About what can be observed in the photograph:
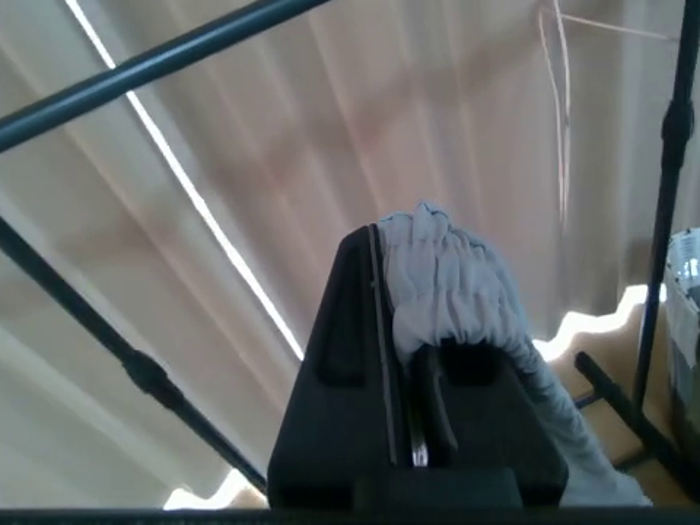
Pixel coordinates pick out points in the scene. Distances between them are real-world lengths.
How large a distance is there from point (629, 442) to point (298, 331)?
801mm

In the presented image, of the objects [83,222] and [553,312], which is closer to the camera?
[83,222]

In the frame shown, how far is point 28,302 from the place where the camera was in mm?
796

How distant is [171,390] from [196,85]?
42.1cm

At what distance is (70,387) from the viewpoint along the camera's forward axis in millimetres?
945

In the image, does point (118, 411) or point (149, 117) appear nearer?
point (149, 117)

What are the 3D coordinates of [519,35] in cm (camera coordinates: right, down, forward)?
(27.2, -36.4, 75.3)

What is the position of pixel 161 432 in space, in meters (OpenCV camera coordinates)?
(-0.445, 0.401, 1.119)

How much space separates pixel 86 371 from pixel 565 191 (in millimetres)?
1037

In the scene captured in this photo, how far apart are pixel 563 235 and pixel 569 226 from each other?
2.3 cm

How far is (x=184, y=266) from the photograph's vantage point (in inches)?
34.15

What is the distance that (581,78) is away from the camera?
83.8cm

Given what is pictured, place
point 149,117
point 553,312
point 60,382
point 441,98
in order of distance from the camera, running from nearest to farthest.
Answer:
point 149,117, point 441,98, point 60,382, point 553,312

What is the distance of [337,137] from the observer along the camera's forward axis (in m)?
0.78

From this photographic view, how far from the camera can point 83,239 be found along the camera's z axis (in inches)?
29.67

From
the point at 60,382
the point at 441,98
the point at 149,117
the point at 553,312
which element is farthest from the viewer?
the point at 553,312

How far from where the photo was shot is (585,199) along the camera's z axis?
40.45 inches

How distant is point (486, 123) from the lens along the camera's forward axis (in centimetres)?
84.2

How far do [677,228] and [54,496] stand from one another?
1.65 m

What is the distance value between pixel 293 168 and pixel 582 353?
93.5 centimetres

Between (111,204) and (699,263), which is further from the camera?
(699,263)

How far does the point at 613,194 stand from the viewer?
1034 mm

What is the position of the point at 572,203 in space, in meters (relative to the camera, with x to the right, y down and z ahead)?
(0.483, -0.129, 1.024)
